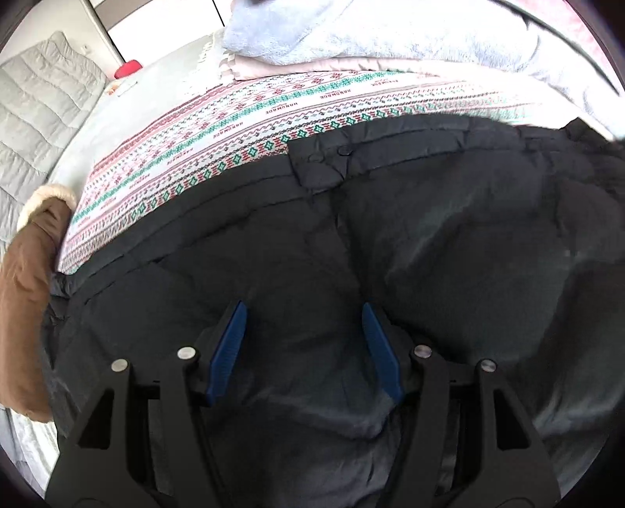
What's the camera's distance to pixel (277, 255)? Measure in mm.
Pixel (277, 255) sits about 131 mm away.
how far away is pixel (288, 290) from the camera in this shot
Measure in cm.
Approximately 11.9 cm.
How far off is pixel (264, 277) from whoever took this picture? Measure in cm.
That's 12.5 cm.
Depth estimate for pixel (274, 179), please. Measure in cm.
15.9 cm, roughly.
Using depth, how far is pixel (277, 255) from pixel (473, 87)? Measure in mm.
About 351 mm apart.
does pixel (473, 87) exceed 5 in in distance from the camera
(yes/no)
Yes
